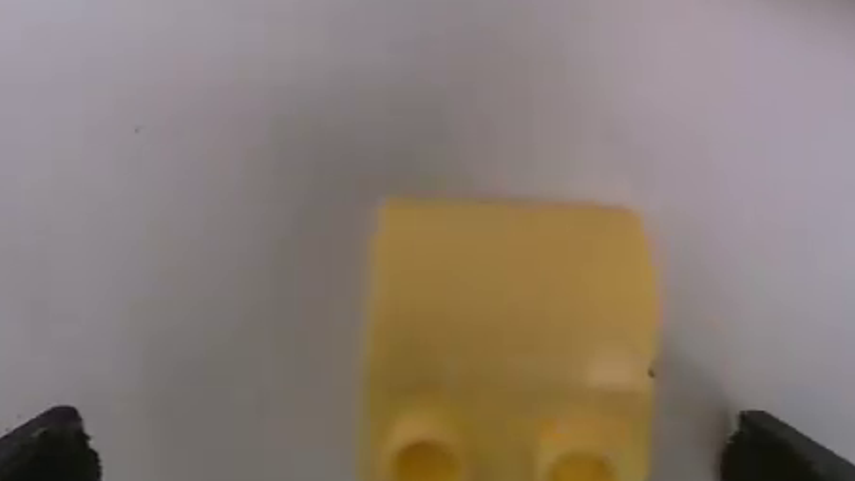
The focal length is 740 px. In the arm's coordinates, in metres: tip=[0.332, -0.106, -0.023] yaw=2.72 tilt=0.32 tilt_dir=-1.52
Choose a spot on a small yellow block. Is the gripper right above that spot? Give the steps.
Small yellow block: at (510, 310)
Going straight down, the gripper lands at: (405, 451)
Gap right in the picture ≈ 0.013 m
Gap up in the picture ≈ 0.023 m
Picture right, in the arm's axes = (cos(yaw), sin(yaw)) = (cos(2.72), sin(2.72)) = (-0.912, 0.409)
Picture up, in the arm's axes = (-sin(yaw), cos(yaw)) = (-0.409, -0.912)
Move = gap right * picture right + gap up * picture up = 0.013 * (-0.912, 0.409) + 0.023 * (-0.409, -0.912) = (-0.021, -0.016) m
New position = tip + move = (0.332, -0.106) + (-0.021, -0.016) = (0.311, -0.122) m
Distance to move = sqrt((-0.021)^2 + (-0.016)^2) = 0.026 m
Lined up (within 0.02 m)? 0.026 >= 0.02, so no
